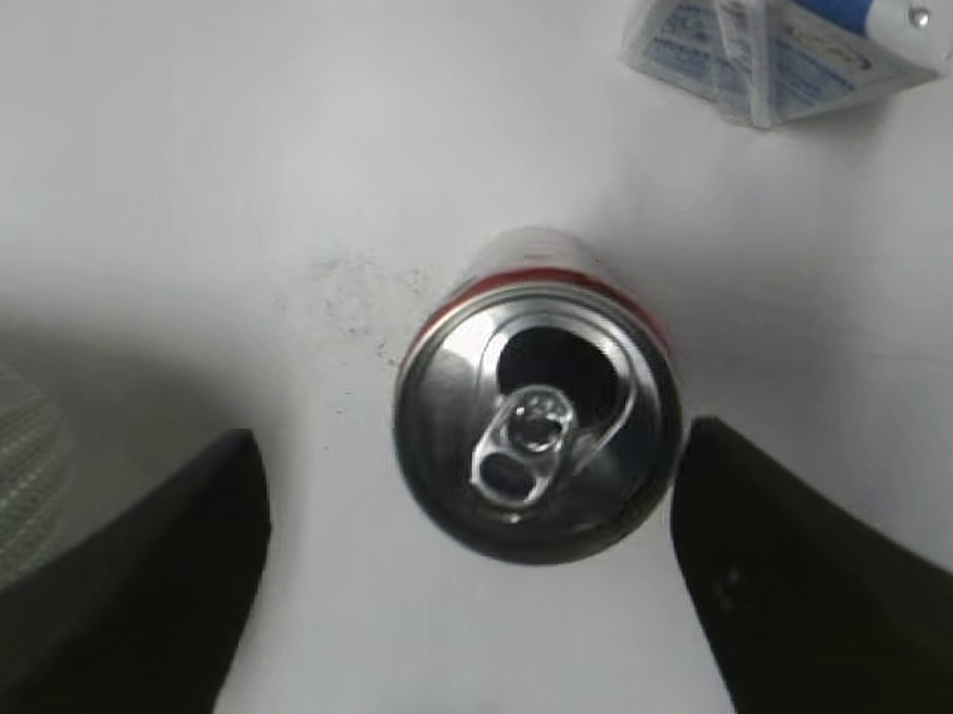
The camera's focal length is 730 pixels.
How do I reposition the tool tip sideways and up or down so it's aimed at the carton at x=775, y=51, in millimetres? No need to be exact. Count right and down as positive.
77, -61

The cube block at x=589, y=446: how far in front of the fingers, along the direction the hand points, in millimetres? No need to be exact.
cube block not found

